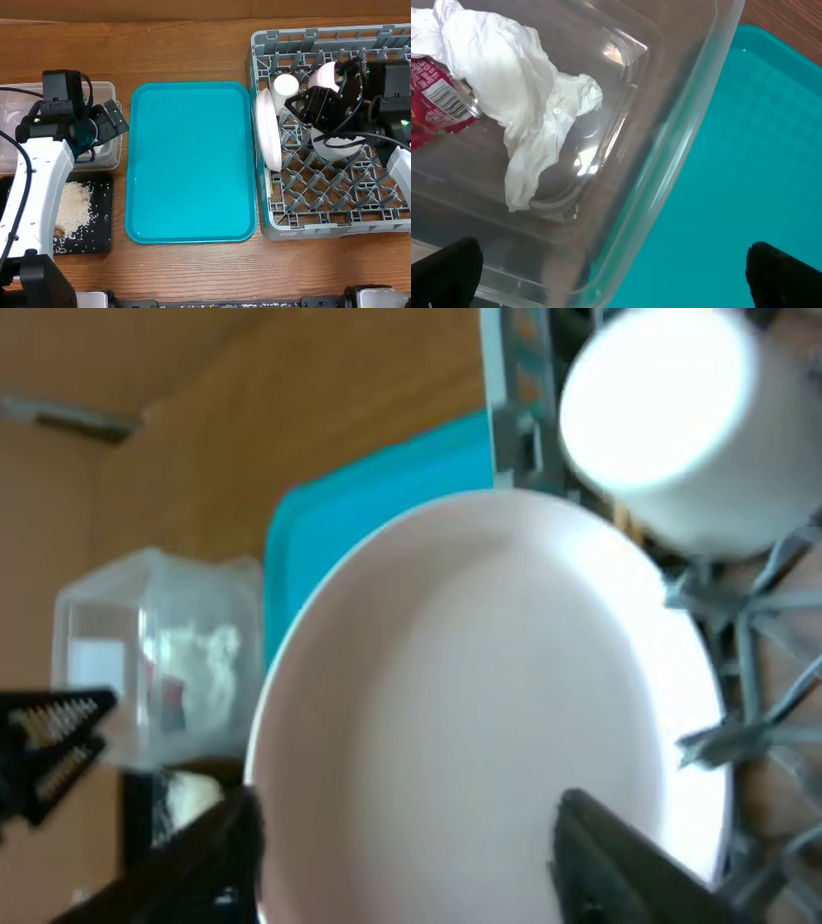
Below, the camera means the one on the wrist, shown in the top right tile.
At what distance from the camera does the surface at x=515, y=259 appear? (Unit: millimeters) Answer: 216
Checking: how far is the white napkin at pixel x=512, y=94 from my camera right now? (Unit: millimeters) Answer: 164
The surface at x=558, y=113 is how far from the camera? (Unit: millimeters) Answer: 194
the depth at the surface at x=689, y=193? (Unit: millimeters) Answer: 244
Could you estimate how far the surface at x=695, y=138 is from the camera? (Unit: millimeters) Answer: 242
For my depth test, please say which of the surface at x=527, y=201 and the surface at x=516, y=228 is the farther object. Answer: surface at x=516, y=228
